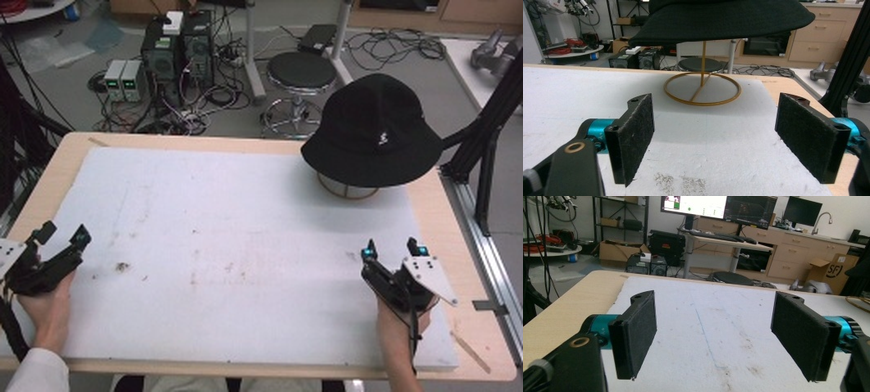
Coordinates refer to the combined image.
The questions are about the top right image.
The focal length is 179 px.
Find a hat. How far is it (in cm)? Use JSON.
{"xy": [719, 19], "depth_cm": 20.4}
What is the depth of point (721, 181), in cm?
17.5
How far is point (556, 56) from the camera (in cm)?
223.7
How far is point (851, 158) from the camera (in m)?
0.21
